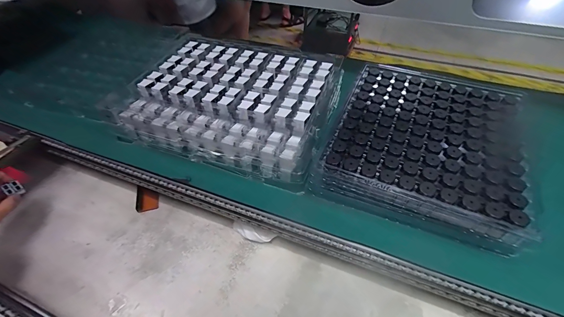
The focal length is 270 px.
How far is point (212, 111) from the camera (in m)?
0.494
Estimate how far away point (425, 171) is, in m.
0.409
